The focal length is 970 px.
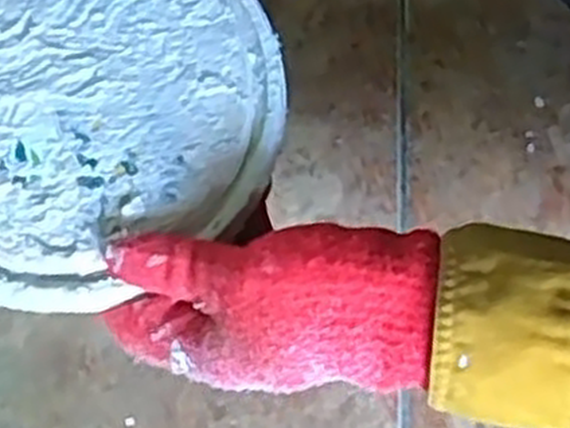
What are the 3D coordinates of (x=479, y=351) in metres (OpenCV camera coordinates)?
(0.066, 0.046, 0.339)

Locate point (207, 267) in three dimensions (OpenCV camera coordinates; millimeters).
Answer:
(-29, 19, 364)

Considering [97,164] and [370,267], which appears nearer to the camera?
[370,267]

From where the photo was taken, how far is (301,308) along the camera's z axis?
1.143 ft

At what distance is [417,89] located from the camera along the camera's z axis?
52.0 cm

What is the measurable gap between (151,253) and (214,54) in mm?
92

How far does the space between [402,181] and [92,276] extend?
7.43 inches

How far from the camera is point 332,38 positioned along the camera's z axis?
1.728 ft

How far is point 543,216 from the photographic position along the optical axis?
1.649 ft

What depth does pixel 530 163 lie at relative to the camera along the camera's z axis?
50.8 cm

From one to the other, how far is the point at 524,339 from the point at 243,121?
144 mm

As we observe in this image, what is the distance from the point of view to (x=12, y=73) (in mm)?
396

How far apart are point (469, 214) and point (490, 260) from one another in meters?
0.154

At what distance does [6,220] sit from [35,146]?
32 mm

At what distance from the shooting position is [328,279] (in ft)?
1.142

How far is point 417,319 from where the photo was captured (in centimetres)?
34.9

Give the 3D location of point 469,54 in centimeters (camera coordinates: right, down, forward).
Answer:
(10.1, -8.7, 52.5)

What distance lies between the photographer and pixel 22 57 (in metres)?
0.398

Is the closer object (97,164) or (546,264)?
(546,264)

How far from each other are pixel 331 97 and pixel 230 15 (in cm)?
11.7
